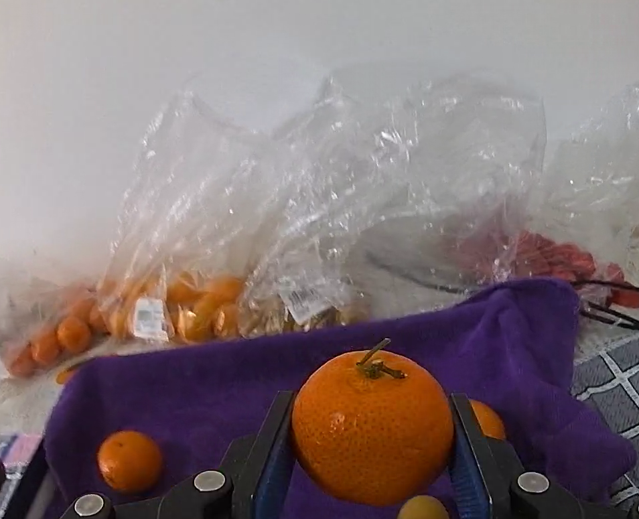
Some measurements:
the surface at <370, 434>/the surface at <95, 369> closer to camera: surface at <370, 434>
spatial distance the surface at <426, 237> to the surface at <95, 369> (meters): 0.274
measured distance the surface at <59, 109> to the surface at <370, 434> (meters): 0.488
